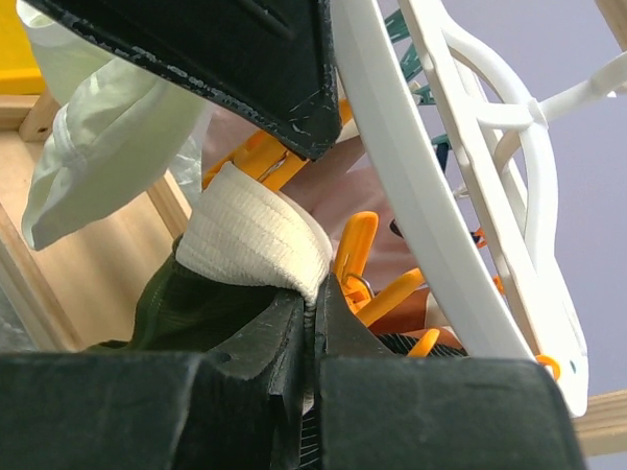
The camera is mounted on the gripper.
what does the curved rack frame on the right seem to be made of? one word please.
plastic
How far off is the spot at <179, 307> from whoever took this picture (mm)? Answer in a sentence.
It's about 154 mm away.
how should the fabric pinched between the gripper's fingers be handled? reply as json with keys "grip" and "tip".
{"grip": "firm pinch on the bunched part", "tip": "move it slowly so it doesn't snag on anything nearby"}
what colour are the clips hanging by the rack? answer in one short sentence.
they're orange.
